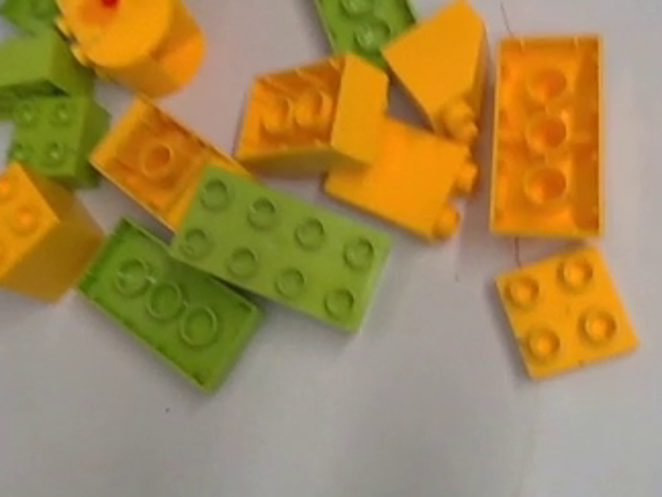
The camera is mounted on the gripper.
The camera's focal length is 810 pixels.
- Which side border of the image, right or left, has less space between it and the chunky green block near (x=178, y=309)?
- left
- After rotating the image a quarter turn to the left, would the orange-yellow brick near (x=313, y=119) sit above or below the orange lego near (x=546, y=193)?
- below
- If a loop walks image rows from top to bottom, which of the chunky green block near (x=178, y=309) or the orange lego near (x=546, y=193) does it hit first?
- the orange lego
- If a gripper meant to grasp the rightmost of the orange-yellow brick near (x=313, y=119) or the orange lego near (x=546, y=193) in the image slipped onto the other one, which did it end up grasping?
- the orange-yellow brick
- Sweeping your gaze up the frame from its lower edge, which would you notice first, the chunky green block near (x=178, y=309) or the orange-yellow brick near (x=313, y=119)?
- the chunky green block
